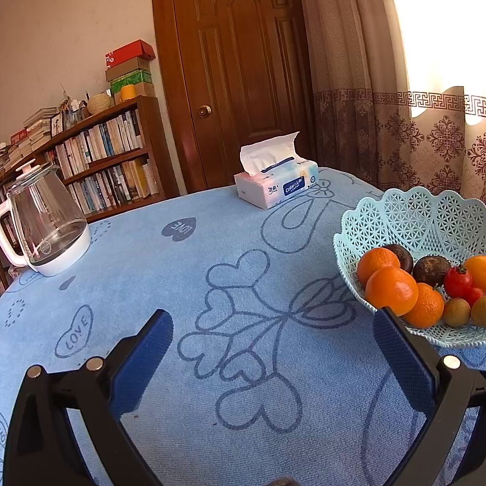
Between the tissue box and the wide table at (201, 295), the greater distance from the camera belongs to the tissue box.
Width-wise, the tissue box comes in at 12.9 centimeters.
The camera sees the basket at a depth of 26.0 centimeters.
